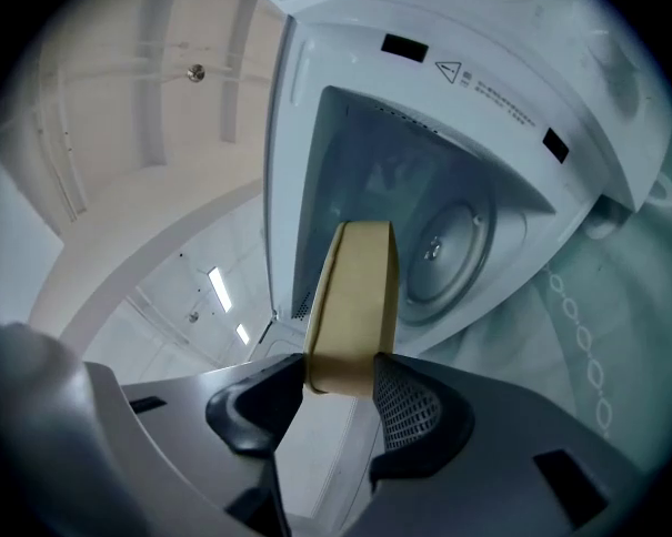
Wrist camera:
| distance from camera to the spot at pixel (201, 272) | 117 in |
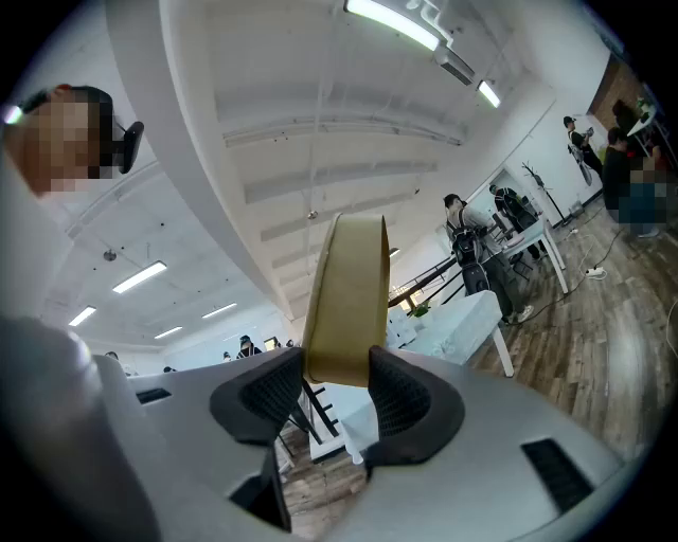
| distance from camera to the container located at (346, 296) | 4 in |
